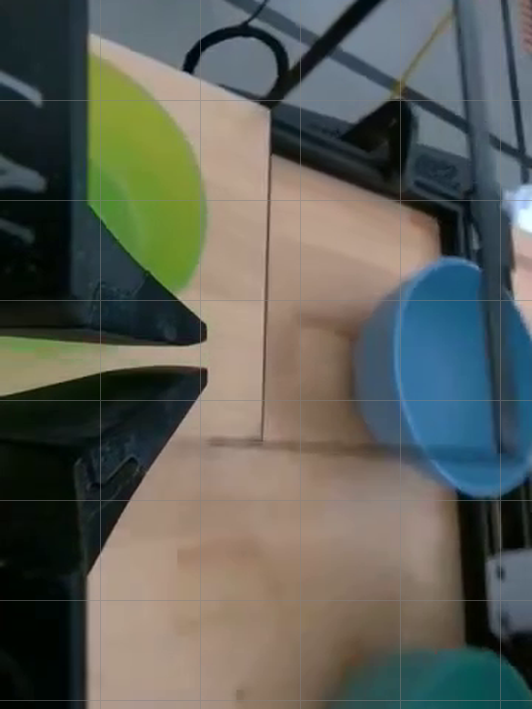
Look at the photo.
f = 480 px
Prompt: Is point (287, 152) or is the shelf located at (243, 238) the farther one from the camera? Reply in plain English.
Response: It would be point (287, 152).

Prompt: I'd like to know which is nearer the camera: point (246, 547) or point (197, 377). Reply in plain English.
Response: It's point (197, 377).

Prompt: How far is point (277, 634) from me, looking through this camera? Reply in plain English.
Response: It's 284 millimetres away.

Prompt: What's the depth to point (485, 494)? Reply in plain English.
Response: Around 288 millimetres.

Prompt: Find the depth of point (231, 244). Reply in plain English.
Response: Close to 246 millimetres.

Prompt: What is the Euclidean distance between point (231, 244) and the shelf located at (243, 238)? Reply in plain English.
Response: Best guess: 8 millimetres.

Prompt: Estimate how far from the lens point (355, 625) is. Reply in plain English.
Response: 314 millimetres, roughly.

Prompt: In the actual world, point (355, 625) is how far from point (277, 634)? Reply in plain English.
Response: Close to 59 millimetres.

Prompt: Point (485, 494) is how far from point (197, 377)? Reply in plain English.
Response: Just about 249 millimetres.

